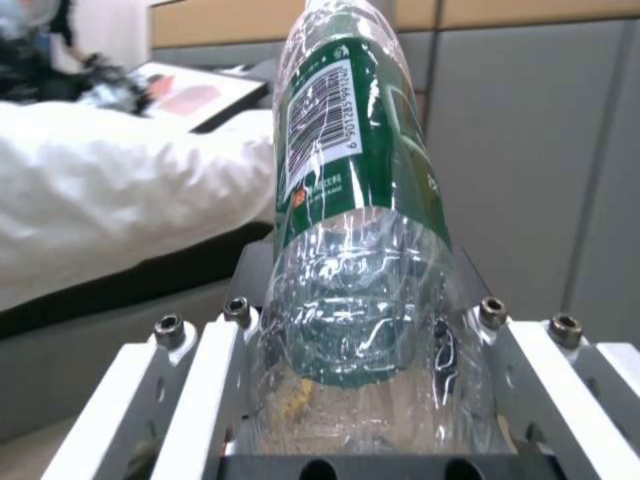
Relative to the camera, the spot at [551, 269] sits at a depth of 107.7 centimetres.
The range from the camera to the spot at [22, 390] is 68.3 centimetres.
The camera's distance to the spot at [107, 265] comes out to 74.6 centimetres.
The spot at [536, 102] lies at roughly 104.5 centimetres from the camera.
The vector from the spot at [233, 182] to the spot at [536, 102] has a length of 98.7 centimetres.
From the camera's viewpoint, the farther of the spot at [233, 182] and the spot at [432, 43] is the spot at [432, 43].
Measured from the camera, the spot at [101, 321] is 76.4 centimetres away.
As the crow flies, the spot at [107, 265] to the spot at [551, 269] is 131.5 centimetres.
